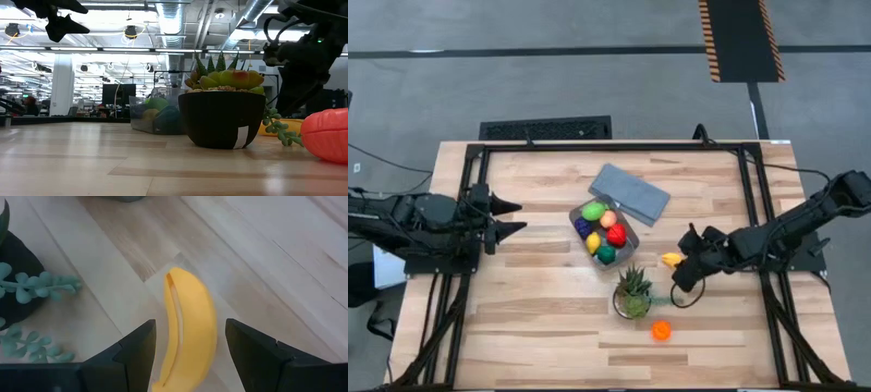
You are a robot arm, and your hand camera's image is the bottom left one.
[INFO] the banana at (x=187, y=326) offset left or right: left by 0.2 centimetres
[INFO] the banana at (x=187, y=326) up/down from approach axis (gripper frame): down by 0.6 centimetres
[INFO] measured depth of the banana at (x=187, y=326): 11.8 centimetres
